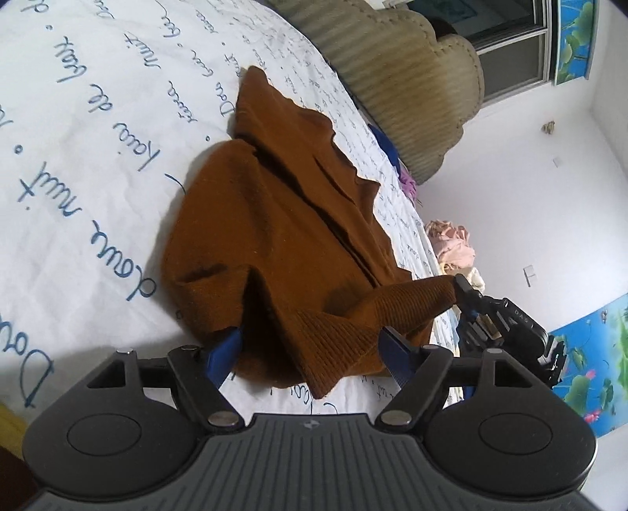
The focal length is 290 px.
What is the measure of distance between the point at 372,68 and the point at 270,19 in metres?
0.899

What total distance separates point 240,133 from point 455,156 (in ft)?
7.946

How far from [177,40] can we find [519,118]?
260.5 centimetres

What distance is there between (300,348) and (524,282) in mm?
2562

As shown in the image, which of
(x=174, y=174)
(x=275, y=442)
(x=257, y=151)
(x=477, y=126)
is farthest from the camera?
(x=477, y=126)

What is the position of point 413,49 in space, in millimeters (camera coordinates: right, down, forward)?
(498, -1038, 1121)

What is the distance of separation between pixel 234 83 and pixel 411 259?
602 mm

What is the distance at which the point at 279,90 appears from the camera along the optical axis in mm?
355

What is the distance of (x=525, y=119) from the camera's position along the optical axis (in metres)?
1.804

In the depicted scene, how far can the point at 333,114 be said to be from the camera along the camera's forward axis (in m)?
0.553

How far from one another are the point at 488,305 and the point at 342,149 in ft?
1.262

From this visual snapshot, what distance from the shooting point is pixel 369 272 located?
39.5 centimetres

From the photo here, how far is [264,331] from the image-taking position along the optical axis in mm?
165

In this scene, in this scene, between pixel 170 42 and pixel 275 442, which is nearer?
pixel 275 442

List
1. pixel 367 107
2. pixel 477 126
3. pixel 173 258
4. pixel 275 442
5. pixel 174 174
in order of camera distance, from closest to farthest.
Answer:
pixel 275 442 < pixel 173 258 < pixel 174 174 < pixel 367 107 < pixel 477 126

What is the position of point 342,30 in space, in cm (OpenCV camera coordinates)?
(12.7, -97.8, 97.2)

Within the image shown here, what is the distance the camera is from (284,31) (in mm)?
521

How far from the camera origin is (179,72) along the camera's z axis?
18.9cm

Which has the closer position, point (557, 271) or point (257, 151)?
point (257, 151)

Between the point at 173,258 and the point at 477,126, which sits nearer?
the point at 173,258

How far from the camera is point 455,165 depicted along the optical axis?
2292mm

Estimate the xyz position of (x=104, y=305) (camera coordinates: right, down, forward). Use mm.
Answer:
(-91, 19, 105)

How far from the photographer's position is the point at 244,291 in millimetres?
161
